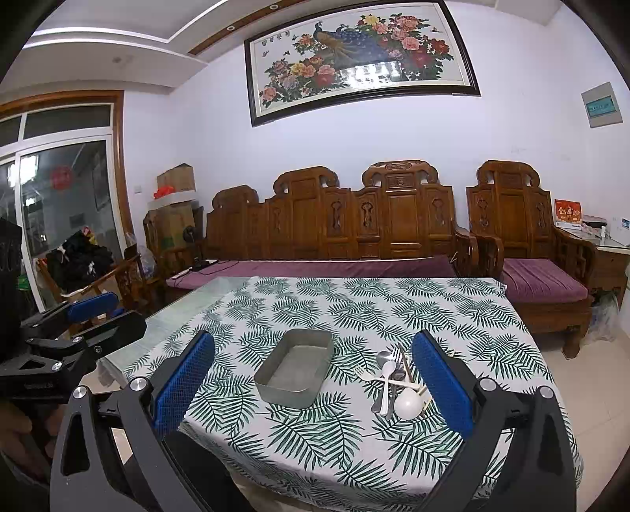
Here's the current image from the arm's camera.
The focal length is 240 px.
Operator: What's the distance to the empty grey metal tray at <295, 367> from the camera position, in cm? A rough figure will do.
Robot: 54 cm.
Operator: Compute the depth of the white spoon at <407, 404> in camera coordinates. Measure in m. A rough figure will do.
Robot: 0.36 m.
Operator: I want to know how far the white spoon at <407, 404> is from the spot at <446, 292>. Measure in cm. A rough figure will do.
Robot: 53 cm.
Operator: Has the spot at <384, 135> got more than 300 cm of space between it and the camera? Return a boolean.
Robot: False
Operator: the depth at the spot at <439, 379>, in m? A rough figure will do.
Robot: 0.09 m.
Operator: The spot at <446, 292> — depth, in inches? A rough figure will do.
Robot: 30 in.
